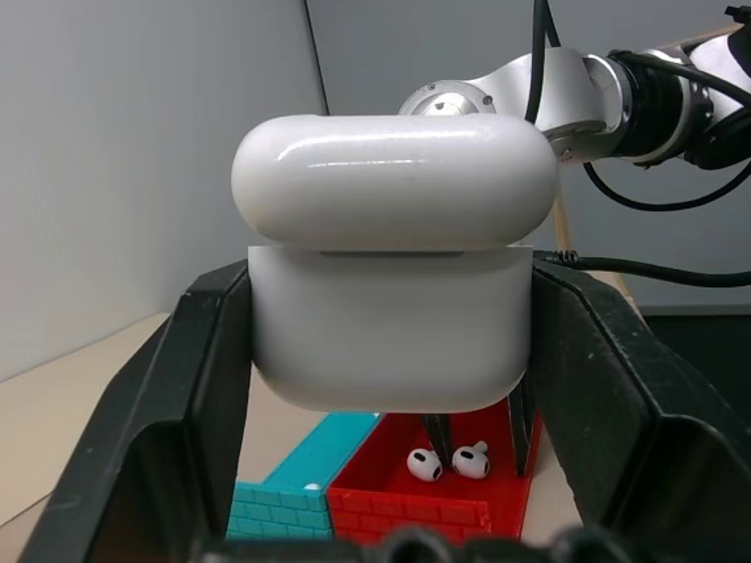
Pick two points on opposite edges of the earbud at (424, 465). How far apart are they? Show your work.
Actual size ≈ 1.7 cm
Opposite edges: (407, 465), (440, 465)
Size in the image = 440 - 407 = 33 px
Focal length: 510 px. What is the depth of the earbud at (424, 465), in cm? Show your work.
Distance = focal length * actual size / size in the image = 510 * 1.7 / 33 = 26.3 cm
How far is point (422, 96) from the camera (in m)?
0.293
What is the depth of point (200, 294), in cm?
8.0
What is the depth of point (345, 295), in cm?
8.7
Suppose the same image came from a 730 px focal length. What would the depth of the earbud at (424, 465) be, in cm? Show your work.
Distance = focal length * actual size / size in the image = 730 * 1.7 / 33 = 37.6 cm
